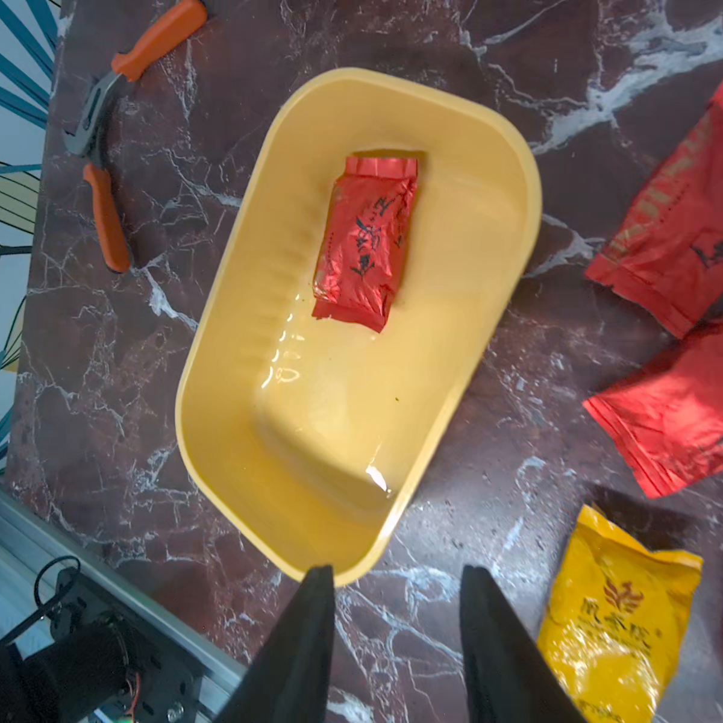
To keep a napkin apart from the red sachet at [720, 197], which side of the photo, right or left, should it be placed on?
Left.
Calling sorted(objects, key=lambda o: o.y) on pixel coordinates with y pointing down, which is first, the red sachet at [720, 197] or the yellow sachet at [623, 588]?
The red sachet.
